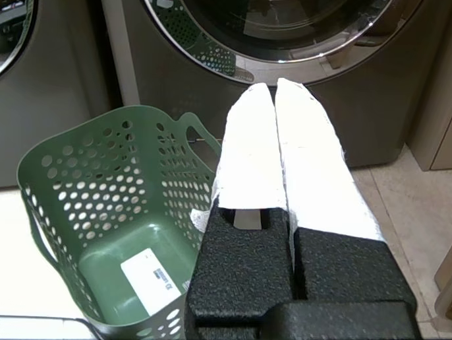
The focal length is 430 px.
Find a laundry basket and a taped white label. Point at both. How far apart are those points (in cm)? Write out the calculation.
Laundry basket: pixel (114, 181), depth: about 84.4 cm
Taped white label: pixel (155, 290), depth: about 82.1 cm
Offset across the image: about 22.6 cm
Depth offset = 84.4 - 82.1 = 2.3 cm
Straight-line distance = sqrt(offset across the image^2 + depth offset^2) = sqrt(22.6^2 + 2.3^2) = 22.7 cm
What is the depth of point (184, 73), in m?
0.832
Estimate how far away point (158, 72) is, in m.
0.830
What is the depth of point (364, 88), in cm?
88.3
